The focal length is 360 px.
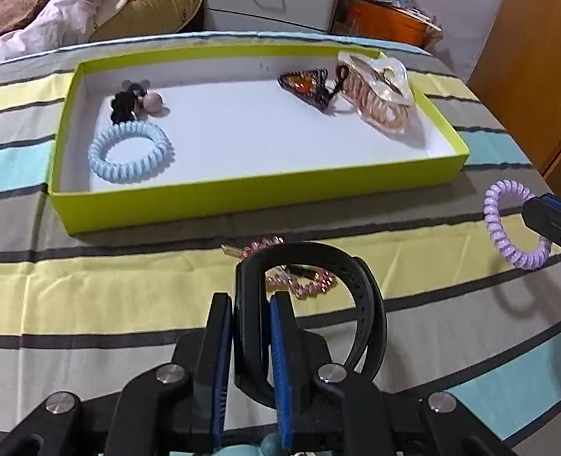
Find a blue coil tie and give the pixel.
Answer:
[130,152]

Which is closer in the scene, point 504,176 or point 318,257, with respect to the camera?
point 318,257

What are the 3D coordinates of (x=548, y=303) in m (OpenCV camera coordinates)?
(0.199, 0.058, 0.209)

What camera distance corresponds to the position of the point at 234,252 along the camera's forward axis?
0.638ft

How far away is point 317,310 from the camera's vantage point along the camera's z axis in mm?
184

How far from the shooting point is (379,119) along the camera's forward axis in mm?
275

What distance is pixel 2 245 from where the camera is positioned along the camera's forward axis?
168 mm

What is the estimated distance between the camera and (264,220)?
8.34 inches

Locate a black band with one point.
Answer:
(364, 292)

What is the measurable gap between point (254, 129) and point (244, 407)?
0.614ft

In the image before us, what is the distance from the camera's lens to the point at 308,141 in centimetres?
25.8

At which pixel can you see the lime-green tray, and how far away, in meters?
[255,199], 0.204 meters

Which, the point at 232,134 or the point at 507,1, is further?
the point at 507,1

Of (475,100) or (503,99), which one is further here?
(503,99)

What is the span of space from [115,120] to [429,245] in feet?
0.766

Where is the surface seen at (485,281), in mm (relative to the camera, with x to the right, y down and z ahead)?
(137, 37, 212)

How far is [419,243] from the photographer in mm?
222

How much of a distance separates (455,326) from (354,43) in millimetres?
338

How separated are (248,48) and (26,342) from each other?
0.270m

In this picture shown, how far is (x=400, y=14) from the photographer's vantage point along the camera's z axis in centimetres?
102.1

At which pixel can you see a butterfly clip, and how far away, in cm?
(308,85), 28.0 cm
